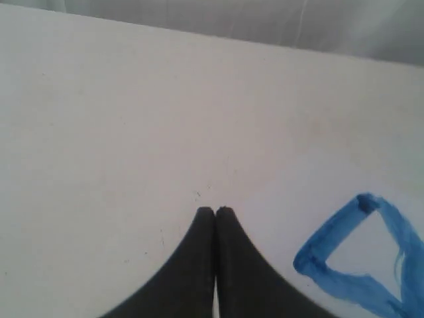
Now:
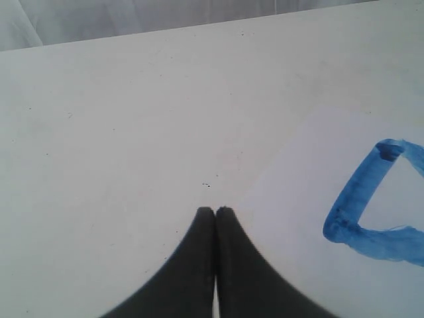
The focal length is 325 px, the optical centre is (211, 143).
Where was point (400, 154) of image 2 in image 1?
[376, 209]
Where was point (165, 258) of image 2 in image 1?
[148, 251]
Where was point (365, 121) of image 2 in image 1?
[352, 171]
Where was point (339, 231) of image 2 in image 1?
[307, 265]
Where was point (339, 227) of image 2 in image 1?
[308, 262]
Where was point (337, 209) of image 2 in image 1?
[309, 245]
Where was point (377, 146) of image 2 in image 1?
[357, 197]
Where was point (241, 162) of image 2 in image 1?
[234, 180]
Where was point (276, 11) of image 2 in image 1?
[295, 43]
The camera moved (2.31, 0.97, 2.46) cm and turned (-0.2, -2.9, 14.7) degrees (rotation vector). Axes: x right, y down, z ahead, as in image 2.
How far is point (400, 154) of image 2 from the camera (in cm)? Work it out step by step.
Match in image 1: (376, 209)
Lens distortion: small
With the camera's turn undone = (376, 209) rotated by (0.2, 2.9, -14.7) degrees = (409, 162)
Disparity in x = 409 - 400 = 9 px, too small to triangulate
Depth by eye ≈ 32.9 cm
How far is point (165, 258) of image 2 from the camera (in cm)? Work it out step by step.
Match in image 1: (148, 251)
Lens distortion: small
With the camera's turn undone = (148, 251) rotated by (0.2, 2.9, -14.7) degrees = (194, 259)
Disparity in x = 194 - 165 = 29 px
Pixels from centre = 194 - 211 = -17 px
Depth = (focal length · move right - pixels from centre · move ahead) / disparity = (325 · 2.31 - (-17) · 2.46) / 29 = (750.75 - (-41.82)) / 29 = 792.57 / 29 = 27.3 cm
